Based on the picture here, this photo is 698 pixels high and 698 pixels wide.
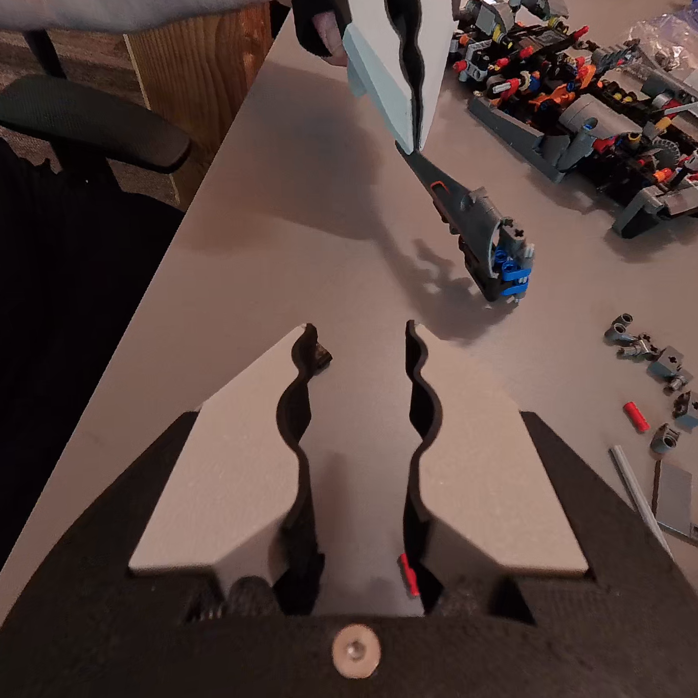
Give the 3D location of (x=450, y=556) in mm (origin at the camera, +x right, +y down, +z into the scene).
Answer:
(17, 35, 67)

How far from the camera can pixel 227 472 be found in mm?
77

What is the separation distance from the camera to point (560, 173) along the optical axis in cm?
29.9

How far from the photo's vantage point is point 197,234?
25.0 centimetres

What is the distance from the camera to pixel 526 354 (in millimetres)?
227

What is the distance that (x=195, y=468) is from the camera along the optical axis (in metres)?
0.078

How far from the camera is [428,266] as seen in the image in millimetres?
254

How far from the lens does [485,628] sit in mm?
49

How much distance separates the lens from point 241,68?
65.0 centimetres

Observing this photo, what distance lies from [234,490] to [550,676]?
0.176ft

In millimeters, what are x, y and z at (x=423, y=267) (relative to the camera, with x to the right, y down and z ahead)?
(46, -49, 252)

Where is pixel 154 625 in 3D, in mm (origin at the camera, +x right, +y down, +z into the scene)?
(-26, 37, 54)

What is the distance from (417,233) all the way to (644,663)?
0.245 meters

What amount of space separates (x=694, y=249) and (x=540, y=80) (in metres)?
0.177

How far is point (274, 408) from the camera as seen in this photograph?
9.3 centimetres
